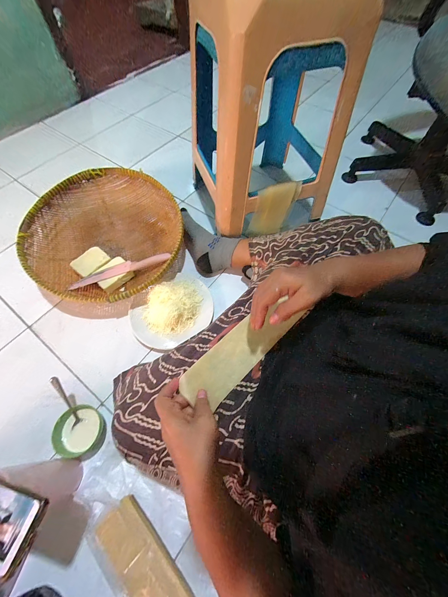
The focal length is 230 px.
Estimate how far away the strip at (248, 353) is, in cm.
36.3
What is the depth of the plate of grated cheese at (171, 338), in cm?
59.5
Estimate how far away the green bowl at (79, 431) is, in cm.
47.9
